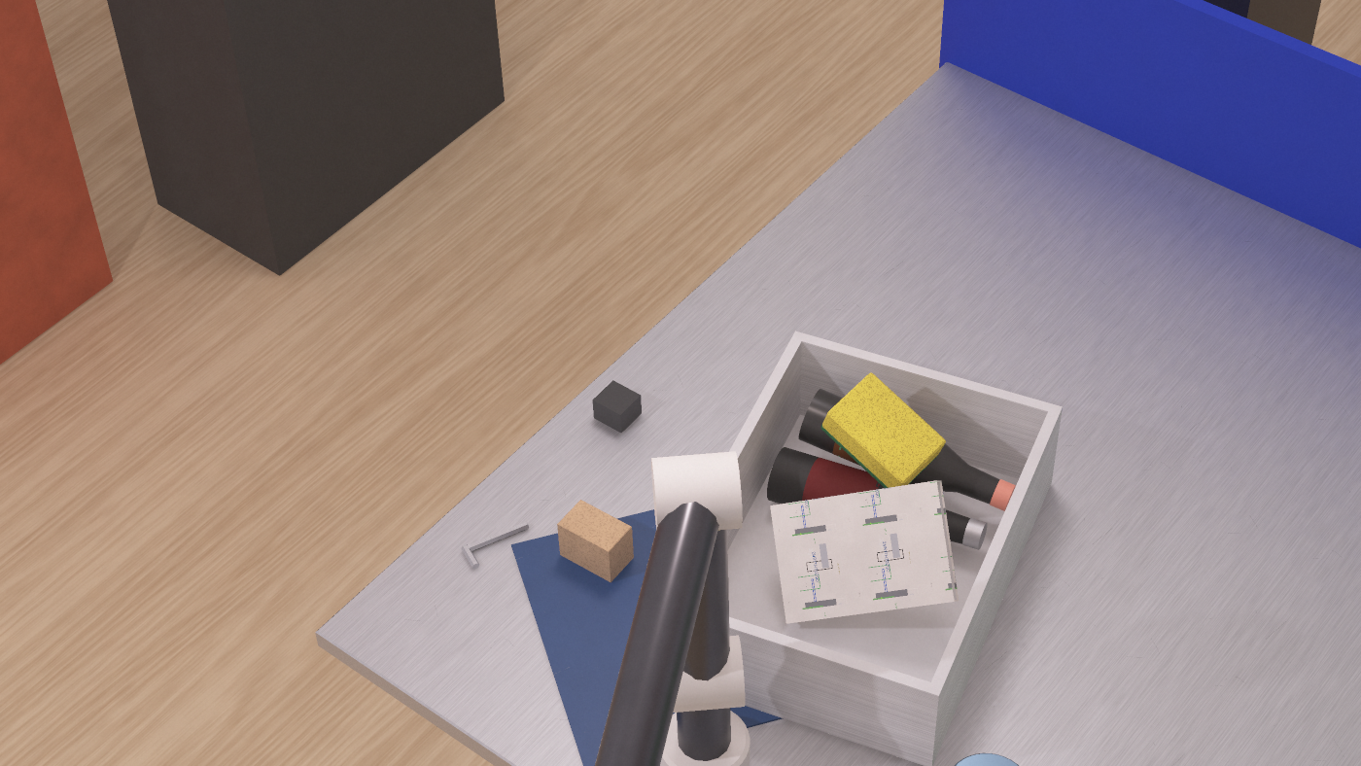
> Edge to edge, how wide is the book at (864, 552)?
Around 12cm across.
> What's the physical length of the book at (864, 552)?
around 18cm
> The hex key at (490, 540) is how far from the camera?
Looks like 247cm.
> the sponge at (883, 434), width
I'd estimate 11cm.
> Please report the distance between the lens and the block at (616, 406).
I'd say 257cm.
